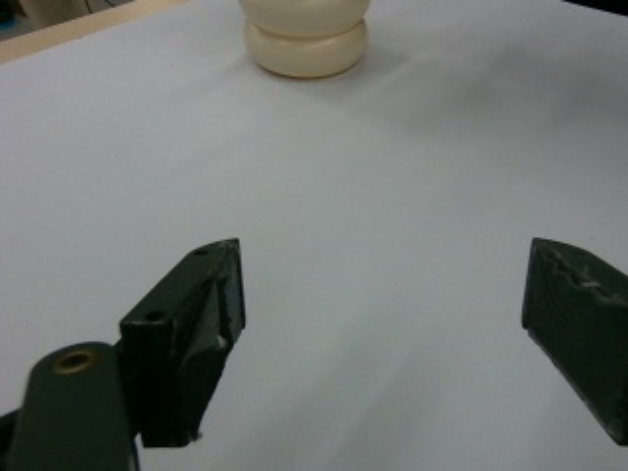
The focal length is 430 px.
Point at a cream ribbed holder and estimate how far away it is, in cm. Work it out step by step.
Pixel: (307, 34)
Endpoints: (244, 39), (366, 39)
Size in the image = 366 - 244 = 122 px
Physical size: about 9.7 cm
Distance from the camera = focal length * physical size / size in the image = 430 * 9.7 / 122 = 34.2 cm
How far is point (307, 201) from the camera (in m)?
0.25
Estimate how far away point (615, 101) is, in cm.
34.7
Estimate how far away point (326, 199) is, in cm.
25.4
